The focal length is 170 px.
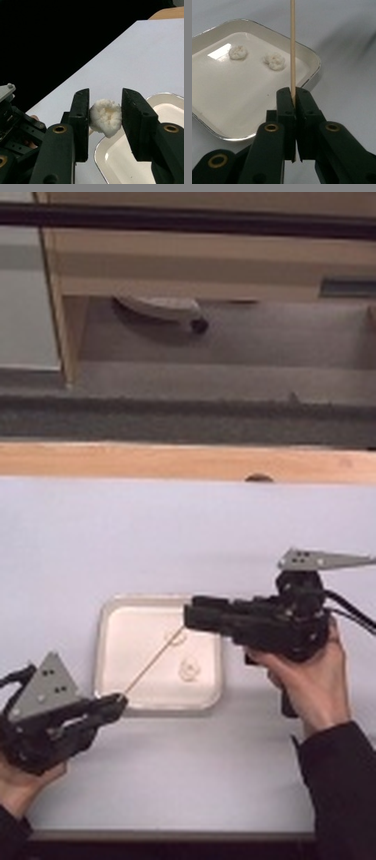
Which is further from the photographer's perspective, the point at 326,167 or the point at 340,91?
the point at 340,91

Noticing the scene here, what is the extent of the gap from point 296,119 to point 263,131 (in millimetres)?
25

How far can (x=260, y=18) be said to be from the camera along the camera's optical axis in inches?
11.22

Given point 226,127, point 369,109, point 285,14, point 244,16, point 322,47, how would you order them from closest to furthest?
point 226,127 < point 369,109 < point 322,47 < point 244,16 < point 285,14

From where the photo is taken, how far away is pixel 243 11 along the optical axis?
298mm

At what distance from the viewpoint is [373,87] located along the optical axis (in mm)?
205

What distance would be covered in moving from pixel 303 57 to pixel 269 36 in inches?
2.29

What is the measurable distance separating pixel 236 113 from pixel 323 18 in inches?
9.70

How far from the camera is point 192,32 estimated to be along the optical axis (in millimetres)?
238

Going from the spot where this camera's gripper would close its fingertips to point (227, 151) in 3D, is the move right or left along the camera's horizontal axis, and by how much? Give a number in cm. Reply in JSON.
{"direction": "left", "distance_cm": 2.4}

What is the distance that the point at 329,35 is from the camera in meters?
0.272

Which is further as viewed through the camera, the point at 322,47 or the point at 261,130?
the point at 322,47

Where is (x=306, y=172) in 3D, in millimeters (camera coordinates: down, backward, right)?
(64, -134, 18)

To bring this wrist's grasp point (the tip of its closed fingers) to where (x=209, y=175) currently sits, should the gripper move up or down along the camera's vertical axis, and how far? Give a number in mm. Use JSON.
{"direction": "down", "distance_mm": 20}

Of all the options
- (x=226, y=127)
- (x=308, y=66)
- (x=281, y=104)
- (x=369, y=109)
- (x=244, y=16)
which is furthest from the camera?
(x=244, y=16)

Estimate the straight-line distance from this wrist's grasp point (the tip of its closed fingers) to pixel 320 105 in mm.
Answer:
75

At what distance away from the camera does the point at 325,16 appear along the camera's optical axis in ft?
1.036

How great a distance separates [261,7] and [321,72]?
194 millimetres

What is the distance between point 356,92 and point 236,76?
5.53 inches

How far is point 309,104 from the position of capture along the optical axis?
8.6 centimetres

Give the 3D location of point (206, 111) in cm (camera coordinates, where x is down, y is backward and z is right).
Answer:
(1.9, -15.6, -7.5)

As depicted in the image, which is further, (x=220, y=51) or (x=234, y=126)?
(x=220, y=51)

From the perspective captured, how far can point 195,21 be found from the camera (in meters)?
0.259

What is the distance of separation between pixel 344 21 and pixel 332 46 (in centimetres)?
9.0

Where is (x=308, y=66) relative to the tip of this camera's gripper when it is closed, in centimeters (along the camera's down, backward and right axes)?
(-3.9, -10.0, 2.7)

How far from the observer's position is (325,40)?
0.861 feet

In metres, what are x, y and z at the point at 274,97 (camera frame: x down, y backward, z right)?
(0.006, -0.176, -0.010)
